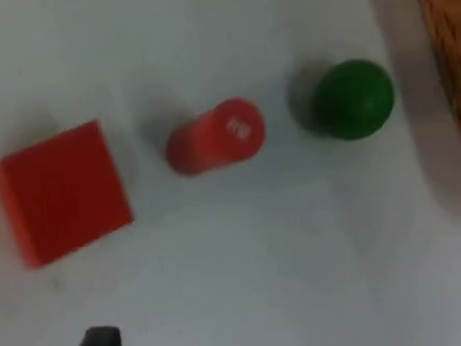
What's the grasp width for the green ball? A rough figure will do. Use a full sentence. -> A grasp on the green ball requires a jaw opening of about 0.04 metres.
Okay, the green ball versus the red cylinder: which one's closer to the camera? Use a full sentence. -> Of the green ball and the red cylinder, nearest the camera position is the red cylinder.
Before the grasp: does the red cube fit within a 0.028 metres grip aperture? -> no
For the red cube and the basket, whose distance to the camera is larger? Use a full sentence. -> In this photo, of the red cube and the basket, the more distant one is the basket.
